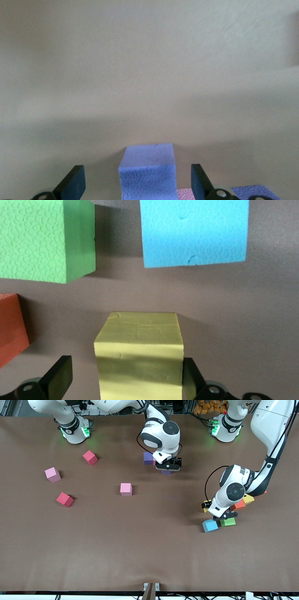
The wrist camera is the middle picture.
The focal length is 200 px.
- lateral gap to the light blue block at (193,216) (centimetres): right: 4.0
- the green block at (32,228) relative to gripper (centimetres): left: 5.7, up: 10.6, back: 3.3
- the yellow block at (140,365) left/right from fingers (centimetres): right: 1.1
